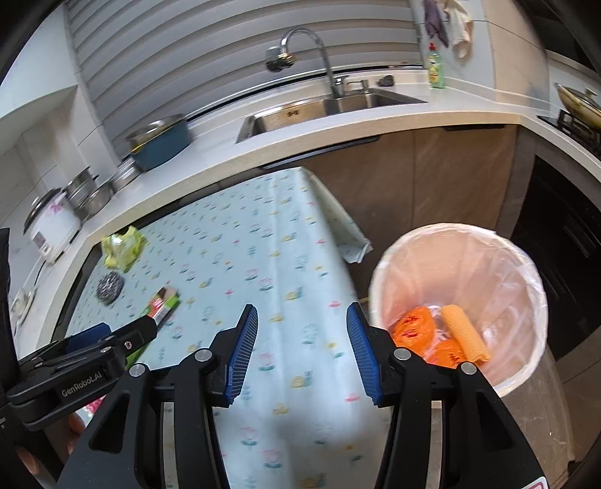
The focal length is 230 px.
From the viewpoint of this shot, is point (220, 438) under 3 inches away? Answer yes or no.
no
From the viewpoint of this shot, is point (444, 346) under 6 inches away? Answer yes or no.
no
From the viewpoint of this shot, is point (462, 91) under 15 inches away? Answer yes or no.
no
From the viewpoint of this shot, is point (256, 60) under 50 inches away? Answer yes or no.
yes
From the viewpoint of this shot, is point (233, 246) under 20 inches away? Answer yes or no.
yes
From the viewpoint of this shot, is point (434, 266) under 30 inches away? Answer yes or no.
yes
